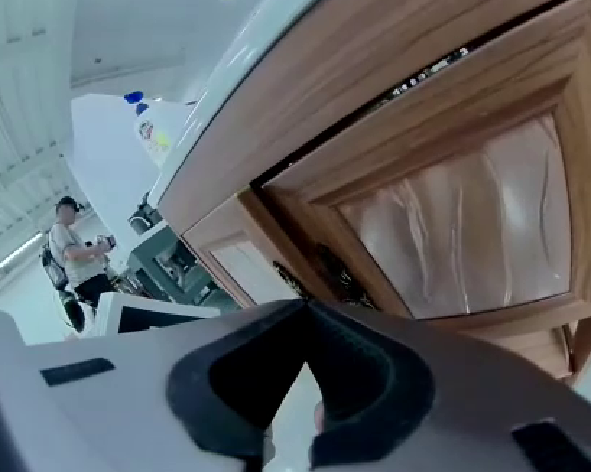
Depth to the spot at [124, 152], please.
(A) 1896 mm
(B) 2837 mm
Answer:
(B)
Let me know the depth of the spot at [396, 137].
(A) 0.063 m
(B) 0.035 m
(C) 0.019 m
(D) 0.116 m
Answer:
(D)
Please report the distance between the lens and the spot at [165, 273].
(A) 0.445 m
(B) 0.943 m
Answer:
(B)
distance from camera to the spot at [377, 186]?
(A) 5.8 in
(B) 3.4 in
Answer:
(A)
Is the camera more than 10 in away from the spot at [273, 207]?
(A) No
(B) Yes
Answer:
(A)
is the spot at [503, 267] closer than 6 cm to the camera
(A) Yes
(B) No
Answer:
(B)
